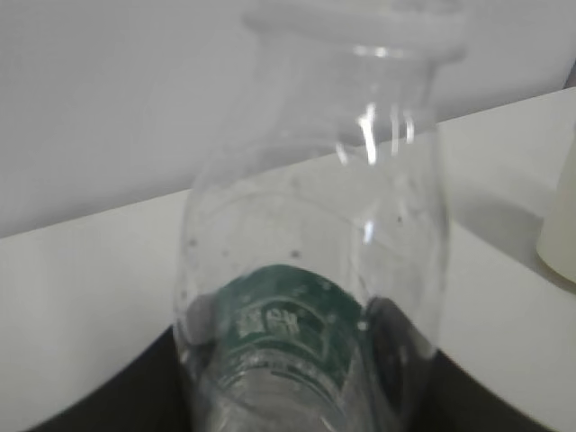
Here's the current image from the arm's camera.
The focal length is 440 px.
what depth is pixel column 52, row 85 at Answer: 22.9 centimeters
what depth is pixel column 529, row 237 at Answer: 31.1 centimeters
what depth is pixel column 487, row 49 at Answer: 51.0 centimeters
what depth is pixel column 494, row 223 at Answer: 32.1 centimeters
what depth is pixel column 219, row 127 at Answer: 31.3 centimeters
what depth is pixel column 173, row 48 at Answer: 25.9 centimeters
